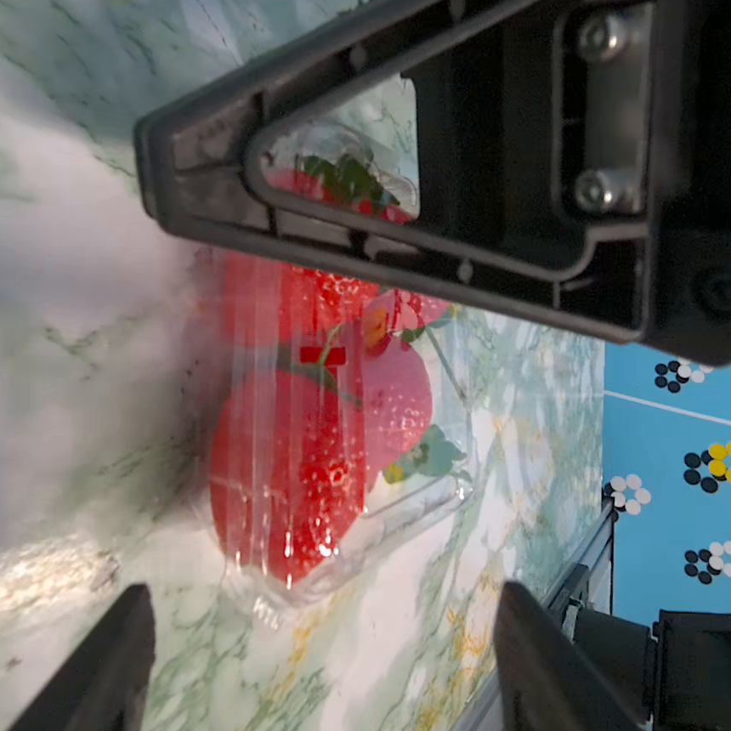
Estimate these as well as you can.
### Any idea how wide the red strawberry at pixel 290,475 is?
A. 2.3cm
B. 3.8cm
B.

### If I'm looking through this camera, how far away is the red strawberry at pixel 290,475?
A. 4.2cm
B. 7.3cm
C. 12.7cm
C.

